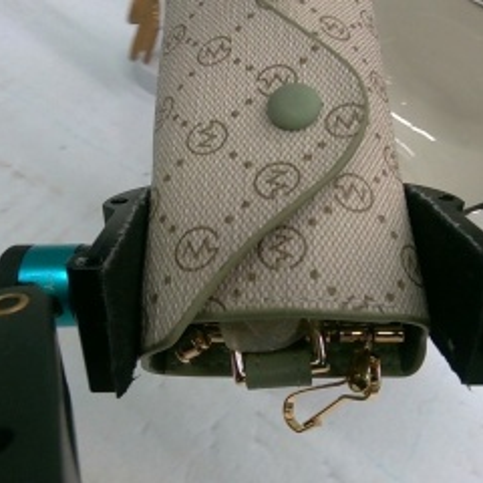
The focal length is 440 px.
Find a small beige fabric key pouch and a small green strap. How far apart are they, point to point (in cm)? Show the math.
Small beige fabric key pouch: at (280, 258), depth: about 8.3 cm
Small green strap: at (276, 369), depth: about 8.5 cm
Offset across the image: about 2.2 cm
Depth offset = 8.5 - 8.3 = 0.2 cm
Straight-line distance = sqrt(offset across the image^2 + depth offset^2) = sqrt(2.2^2 + 0.2^2) = 2.2 cm
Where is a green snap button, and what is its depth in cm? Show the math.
Position in the image: (294, 103)
Edge pixels: (268, 106), (320, 106)
Size in pixels = 320 - 268 = 52 px
Actual size: about 1.1 cm
Depth = focal length * actual size / size in pixels = 440 * 1.1 / 52 = 9.3 cm
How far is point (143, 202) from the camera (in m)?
0.096
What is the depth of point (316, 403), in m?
0.194
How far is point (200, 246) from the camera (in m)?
0.086
